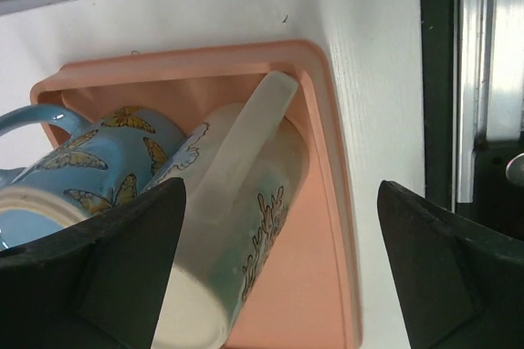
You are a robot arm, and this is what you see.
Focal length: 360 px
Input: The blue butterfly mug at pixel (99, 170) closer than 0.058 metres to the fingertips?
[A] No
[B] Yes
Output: A
